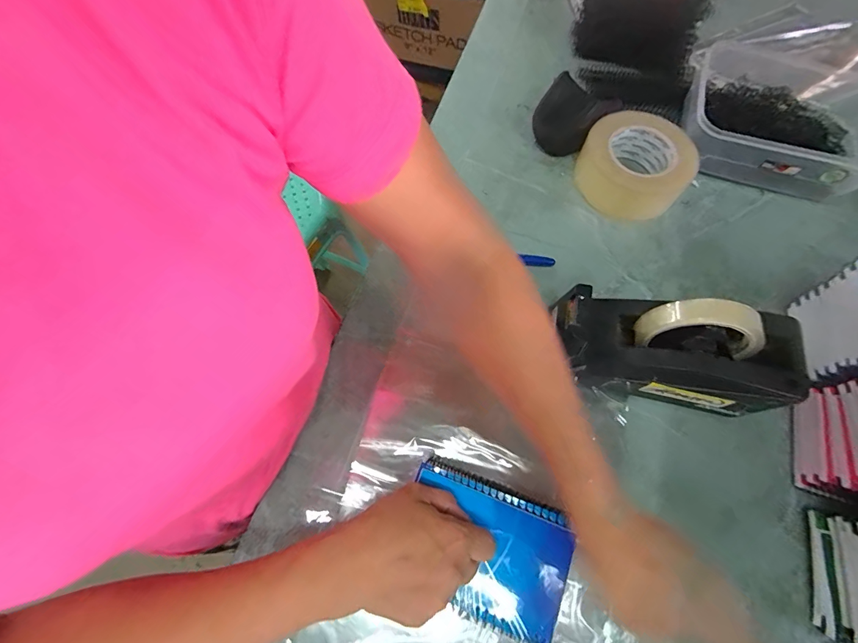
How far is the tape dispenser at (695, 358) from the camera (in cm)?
36.2
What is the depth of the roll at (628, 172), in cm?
48.9
